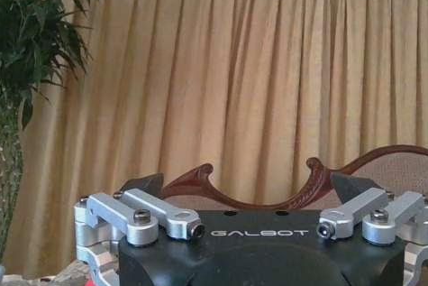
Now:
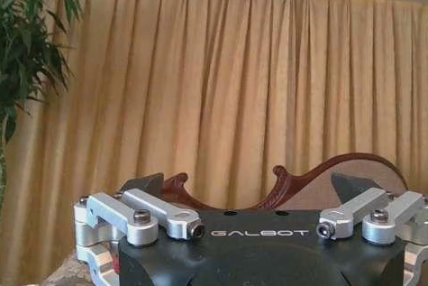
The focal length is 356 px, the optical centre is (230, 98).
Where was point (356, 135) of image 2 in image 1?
[398, 127]
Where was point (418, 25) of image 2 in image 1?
out of view
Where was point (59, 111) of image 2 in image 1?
[80, 97]
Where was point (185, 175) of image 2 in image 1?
[210, 166]
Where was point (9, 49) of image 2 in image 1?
[23, 28]
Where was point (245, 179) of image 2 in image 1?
[275, 172]
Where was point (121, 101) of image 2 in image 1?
[143, 87]
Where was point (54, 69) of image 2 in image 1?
[72, 52]
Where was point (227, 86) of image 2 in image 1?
[256, 72]
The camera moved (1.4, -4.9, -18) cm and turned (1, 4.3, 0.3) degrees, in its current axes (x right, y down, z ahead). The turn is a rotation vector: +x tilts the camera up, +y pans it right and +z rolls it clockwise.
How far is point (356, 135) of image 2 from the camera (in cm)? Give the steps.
Same point in image 1: (398, 127)
Lens distortion: small
Corrected for the turn = (398, 127) rotated by (-1, -4.3, -0.3) degrees = (367, 131)
Parallax in x = 367 - 356 = 11 px
Pixels from centre = 367 - 230 = 137 px
Depth = (focal length * move right - pixels from centre * move ahead) / parallax = (356 * 1.4 - 137 * (-18)) / 11 = (498.4 - (-2466)) / 11 = 2964.4 / 11 = 269.5 cm
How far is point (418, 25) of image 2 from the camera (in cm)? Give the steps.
Same point in image 1: out of view, so can't triangulate
Depth ~ 294.0 cm
